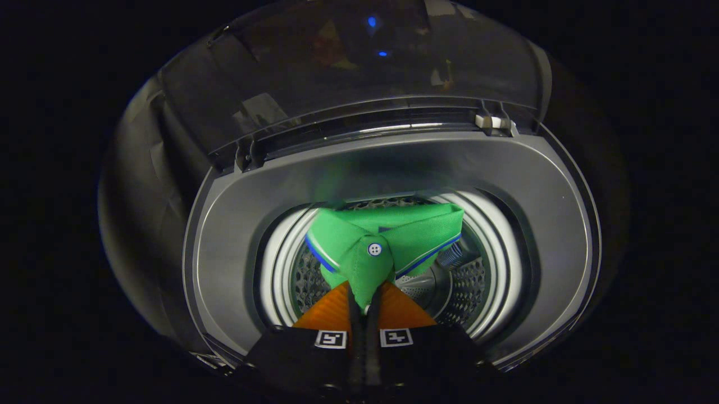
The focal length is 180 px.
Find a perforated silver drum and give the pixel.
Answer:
[474, 286]

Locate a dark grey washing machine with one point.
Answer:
[224,241]

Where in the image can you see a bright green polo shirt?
(387, 247)

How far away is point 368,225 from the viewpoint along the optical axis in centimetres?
13.7
